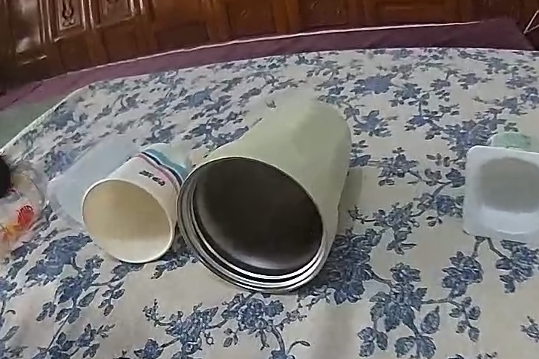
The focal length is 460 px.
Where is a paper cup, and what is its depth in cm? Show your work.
Position in the image: (128, 212)
Endpoints: (120, 259), (142, 150)
Span in the image = sqrt((142 - 120)**2 + (259 - 150)**2) = 111 px
Physical span ~ 8.4 cm
Depth = focal length * physical span / span in the image = 460 * 8.4 / 111 = 34.8 cm
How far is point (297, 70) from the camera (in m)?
0.600
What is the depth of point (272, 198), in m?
0.284
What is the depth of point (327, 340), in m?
0.246
